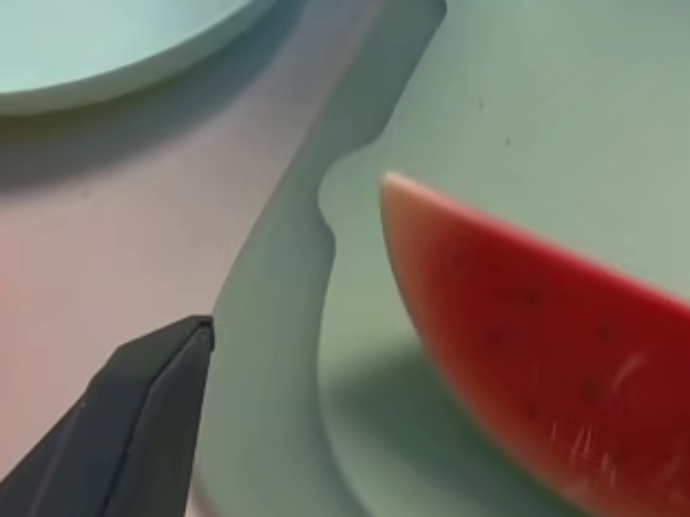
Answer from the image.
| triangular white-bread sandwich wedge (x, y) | Not in frame. |
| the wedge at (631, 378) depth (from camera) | 15.1 cm. |
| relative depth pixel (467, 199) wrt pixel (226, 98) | -3.9 cm. |
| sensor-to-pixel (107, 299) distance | 25.5 cm. |
